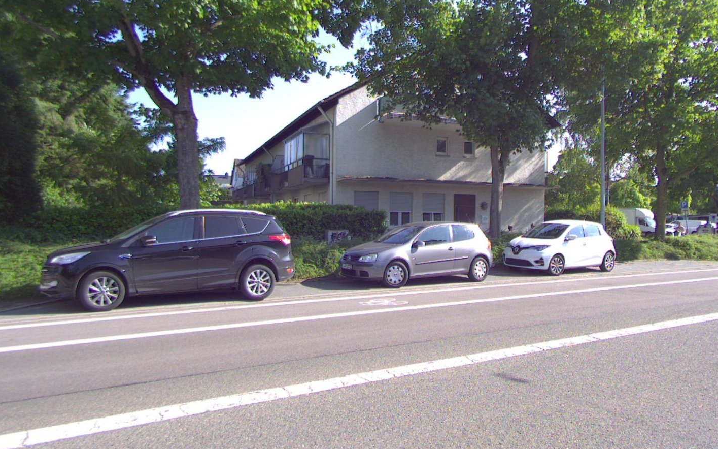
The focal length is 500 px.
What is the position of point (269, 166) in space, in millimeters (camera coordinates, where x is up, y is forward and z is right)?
(3565, 31933, -5697)

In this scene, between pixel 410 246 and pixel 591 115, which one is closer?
pixel 410 246

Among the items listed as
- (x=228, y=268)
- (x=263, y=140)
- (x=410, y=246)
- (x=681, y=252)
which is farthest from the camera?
(x=263, y=140)

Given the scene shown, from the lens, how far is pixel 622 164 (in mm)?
28204

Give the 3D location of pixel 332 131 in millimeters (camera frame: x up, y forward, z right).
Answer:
(4181, 23251, -1246)

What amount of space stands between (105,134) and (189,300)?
8775mm

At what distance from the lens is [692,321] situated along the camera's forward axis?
22.9 feet

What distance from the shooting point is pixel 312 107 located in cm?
2481

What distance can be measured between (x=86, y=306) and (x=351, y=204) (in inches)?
487

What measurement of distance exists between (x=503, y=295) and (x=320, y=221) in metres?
9.32

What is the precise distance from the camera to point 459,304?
28.3ft

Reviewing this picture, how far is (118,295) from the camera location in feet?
28.9

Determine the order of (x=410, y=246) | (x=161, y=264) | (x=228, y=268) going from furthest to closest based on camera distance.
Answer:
(x=410, y=246) > (x=228, y=268) > (x=161, y=264)

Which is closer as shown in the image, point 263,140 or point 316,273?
point 316,273

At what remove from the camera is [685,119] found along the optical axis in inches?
741

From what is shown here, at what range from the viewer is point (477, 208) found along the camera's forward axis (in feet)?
84.7

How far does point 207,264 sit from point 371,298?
3.18 metres

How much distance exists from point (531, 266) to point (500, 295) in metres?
6.48

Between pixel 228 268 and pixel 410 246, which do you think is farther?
pixel 410 246

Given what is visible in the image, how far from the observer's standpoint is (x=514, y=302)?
887cm

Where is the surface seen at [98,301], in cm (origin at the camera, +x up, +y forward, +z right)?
(-126, 865, -441)

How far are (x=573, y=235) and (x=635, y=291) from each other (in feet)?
16.1

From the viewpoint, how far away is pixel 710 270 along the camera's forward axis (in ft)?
47.8
